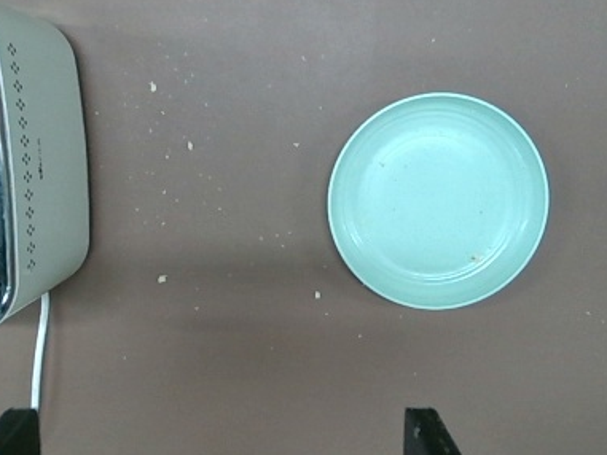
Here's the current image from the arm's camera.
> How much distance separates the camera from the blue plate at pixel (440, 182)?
0.574 meters.
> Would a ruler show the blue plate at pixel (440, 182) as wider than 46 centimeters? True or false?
False.
